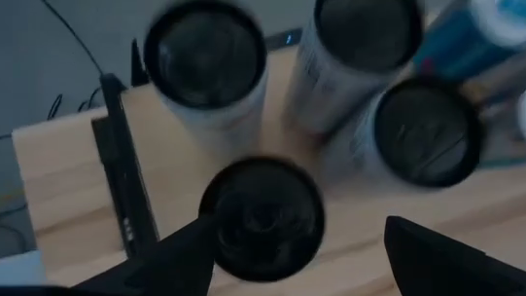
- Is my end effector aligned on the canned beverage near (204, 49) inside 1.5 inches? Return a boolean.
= false
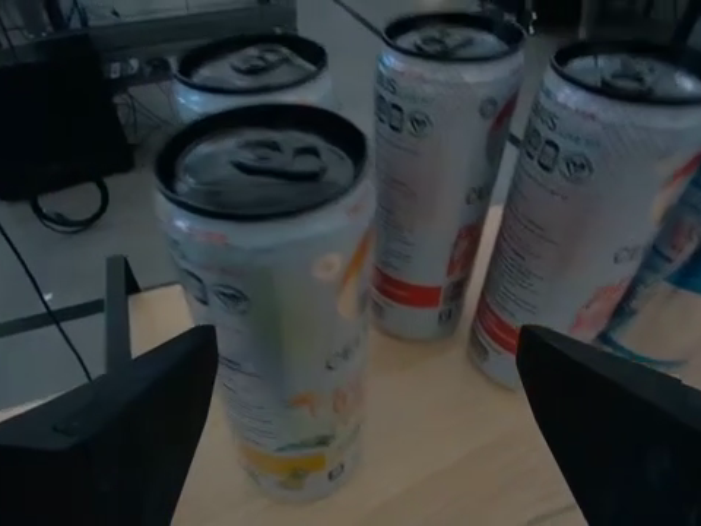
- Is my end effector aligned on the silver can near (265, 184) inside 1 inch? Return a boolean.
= false
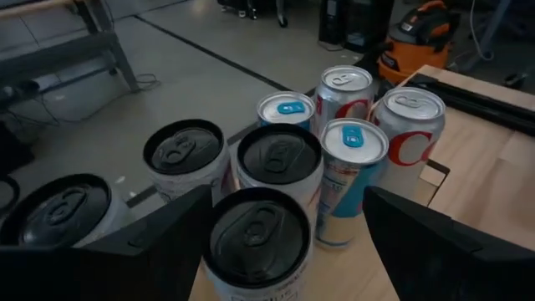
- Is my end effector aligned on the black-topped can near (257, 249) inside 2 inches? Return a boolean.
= true
